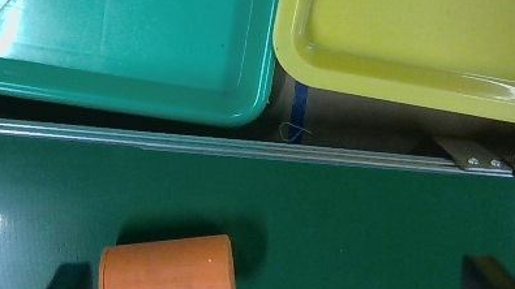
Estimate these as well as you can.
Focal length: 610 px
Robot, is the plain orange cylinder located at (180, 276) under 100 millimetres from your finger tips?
no

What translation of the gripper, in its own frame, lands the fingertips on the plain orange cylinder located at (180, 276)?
left: 43 millimetres / down: 98 millimetres / forward: 200 millimetres

